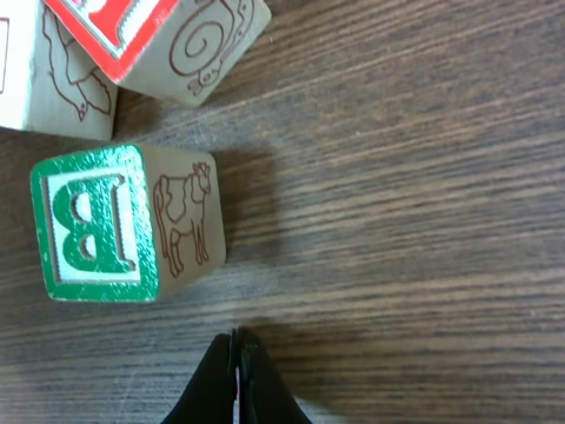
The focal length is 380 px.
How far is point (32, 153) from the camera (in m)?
0.120
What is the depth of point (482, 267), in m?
0.076
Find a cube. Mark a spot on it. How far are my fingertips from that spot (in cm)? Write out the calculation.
Where the fingertips would meet: at (237, 351), depth ≈ 9.5 cm
Cube: at (127, 199), depth ≈ 7.1 cm
Ahead = object depth - fingertip depth = 7.1 - 9.5 = -2.4 cm
Right of the fingertips ≈ -2.0 cm
Down from the fingertips ≈ -3.7 cm
Total distance = sqrt(ahead^2 + right^2 + down^2) = sqrt((-2.4)^2 + (-2.0)^2 + (-3.7)^2) = 4.8 cm
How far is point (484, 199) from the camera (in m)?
0.075
